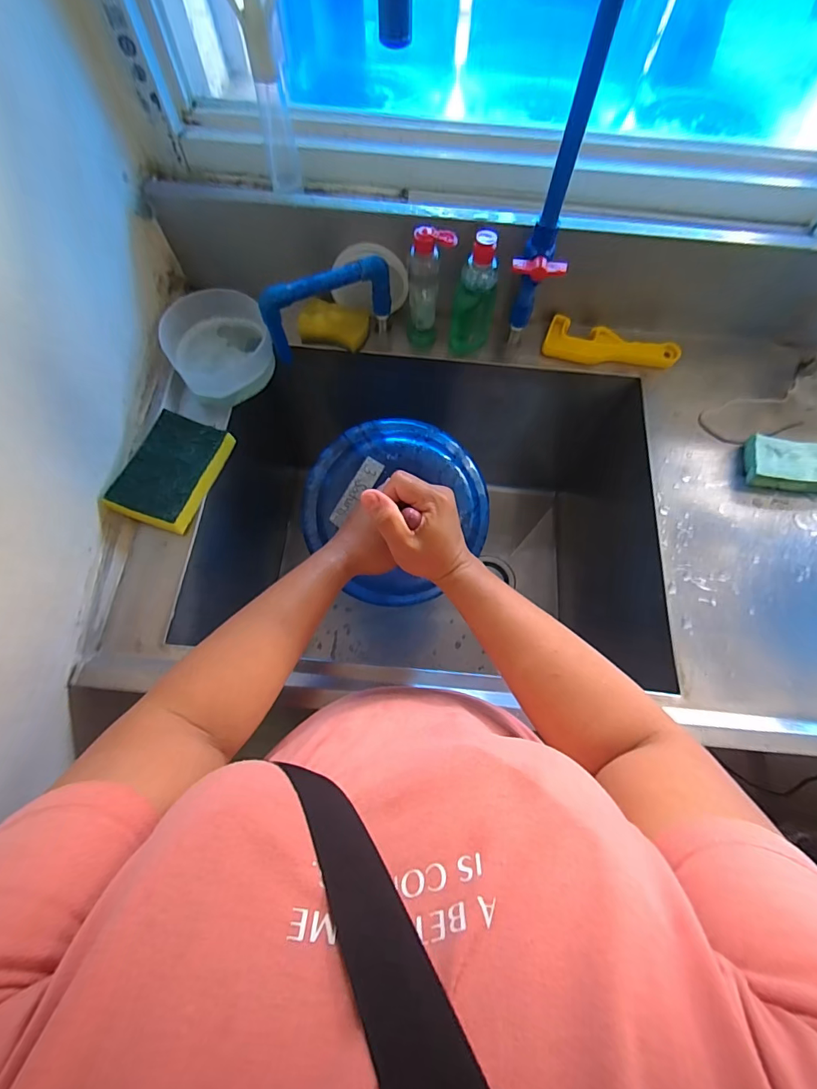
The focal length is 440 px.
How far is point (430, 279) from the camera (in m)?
0.600
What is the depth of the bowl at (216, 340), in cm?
62.7
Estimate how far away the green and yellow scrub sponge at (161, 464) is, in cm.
56.1
